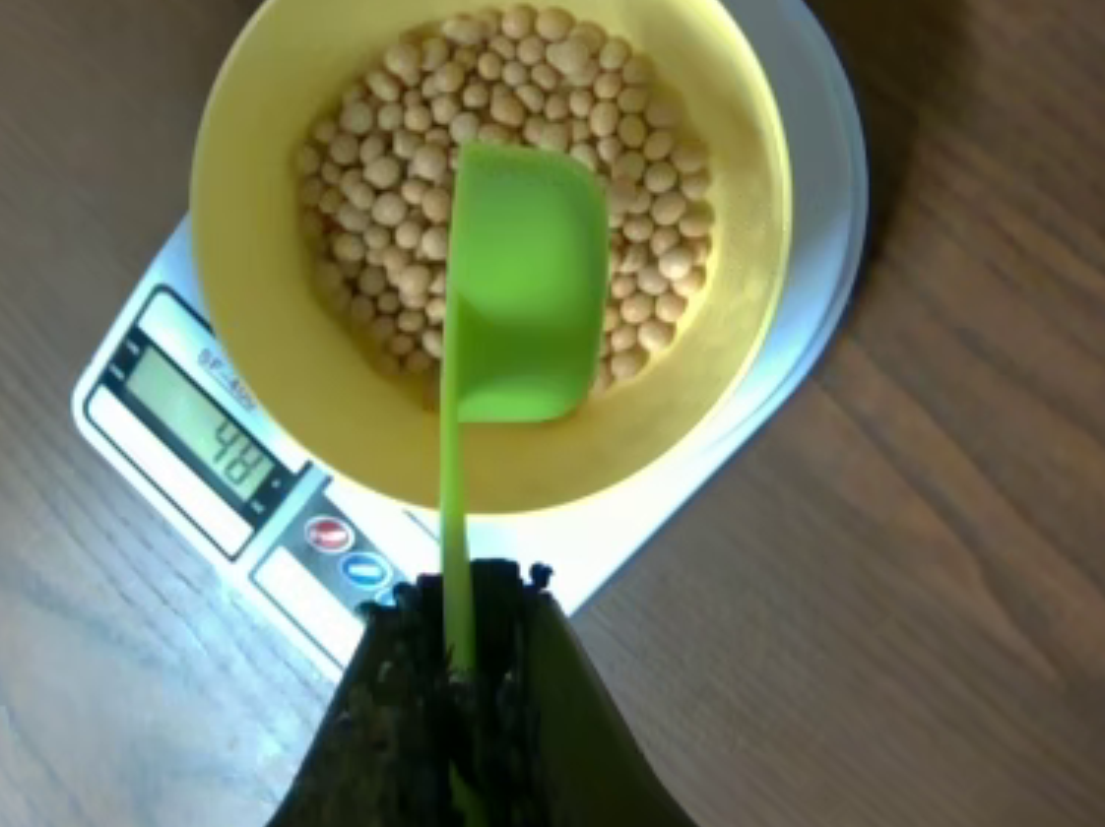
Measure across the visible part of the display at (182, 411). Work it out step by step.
True span ≈ 5.2 cm
Edges: (135, 368), (261, 484)
Apparent span = sqrt((261 - 135)^2 + (484 - 368)^2) = 171 px
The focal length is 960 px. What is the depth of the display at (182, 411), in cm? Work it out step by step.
Distance = focal length * true span / apparent span = 960 * 5.2 / 171 = 29.2 cm
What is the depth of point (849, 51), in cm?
23.9
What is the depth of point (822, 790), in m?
0.26
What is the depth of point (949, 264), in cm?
23.8
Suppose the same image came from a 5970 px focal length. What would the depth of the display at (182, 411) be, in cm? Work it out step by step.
Distance = focal length * true span / apparent span = 5970 * 5.2 / 171 = 181.5 cm
